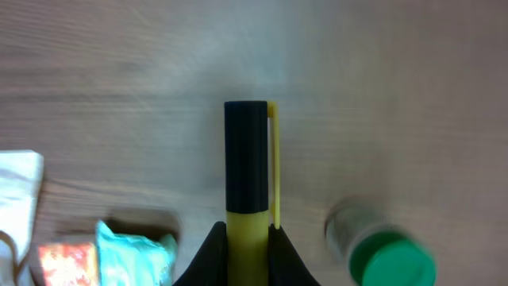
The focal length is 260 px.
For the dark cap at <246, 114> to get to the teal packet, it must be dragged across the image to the left.
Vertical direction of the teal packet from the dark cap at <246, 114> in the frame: down
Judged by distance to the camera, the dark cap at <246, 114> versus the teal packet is closer.
